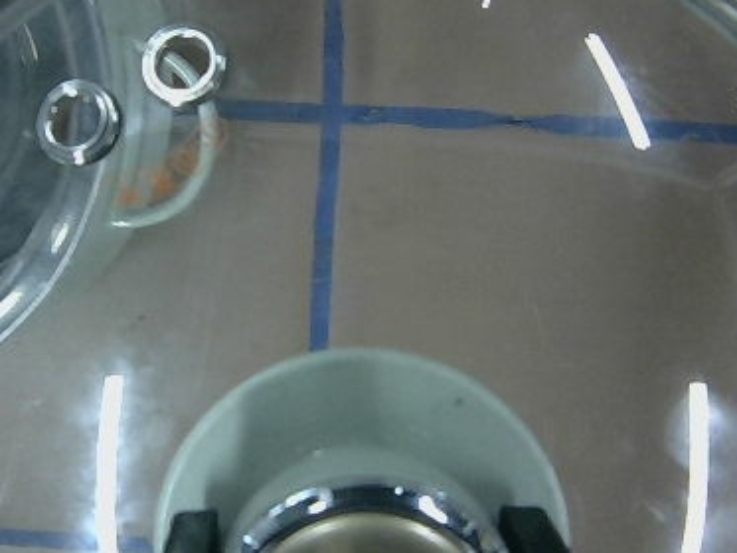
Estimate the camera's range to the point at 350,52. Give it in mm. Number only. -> 442
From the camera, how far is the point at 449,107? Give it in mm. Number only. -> 451
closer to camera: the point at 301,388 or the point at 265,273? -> point at 301,388
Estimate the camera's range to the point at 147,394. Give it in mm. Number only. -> 464
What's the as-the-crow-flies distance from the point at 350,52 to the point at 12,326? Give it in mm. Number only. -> 210
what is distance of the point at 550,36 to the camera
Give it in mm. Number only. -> 443
